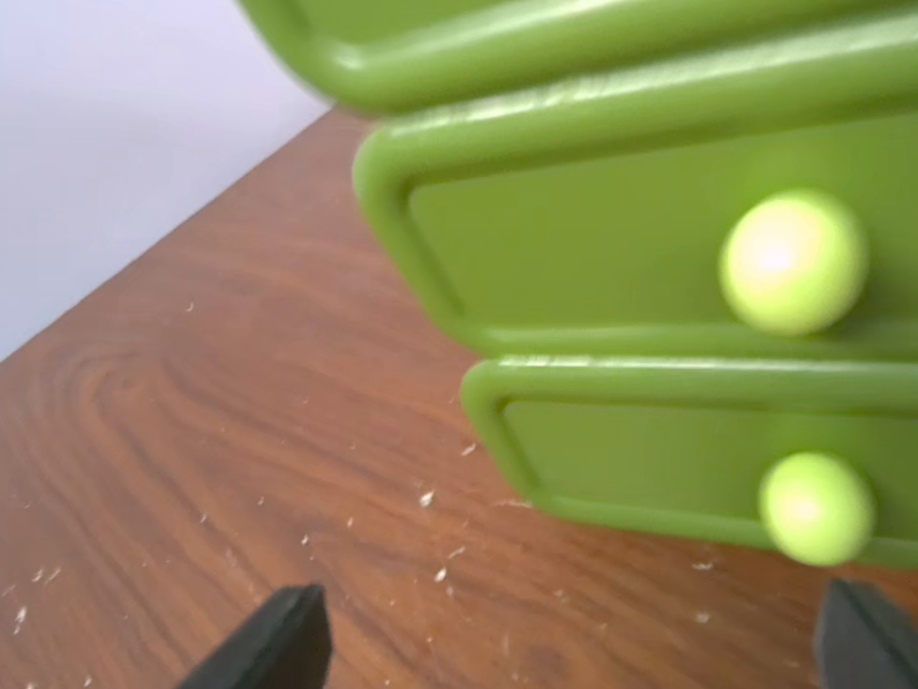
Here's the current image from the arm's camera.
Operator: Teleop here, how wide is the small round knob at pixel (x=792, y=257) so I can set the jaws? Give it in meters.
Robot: 0.02m
